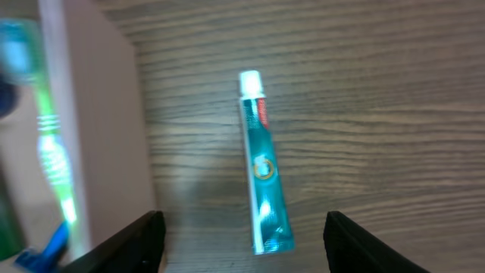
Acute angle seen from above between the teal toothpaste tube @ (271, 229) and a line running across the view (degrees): 84
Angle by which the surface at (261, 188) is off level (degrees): 12
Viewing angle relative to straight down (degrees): 6
